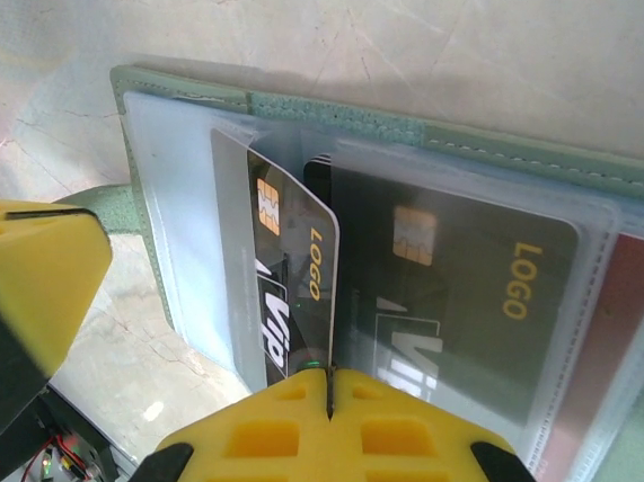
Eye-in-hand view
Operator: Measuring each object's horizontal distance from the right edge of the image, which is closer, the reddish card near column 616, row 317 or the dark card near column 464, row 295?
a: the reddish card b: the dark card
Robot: a
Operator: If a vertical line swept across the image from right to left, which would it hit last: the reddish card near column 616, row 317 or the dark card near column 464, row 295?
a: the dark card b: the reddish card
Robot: a
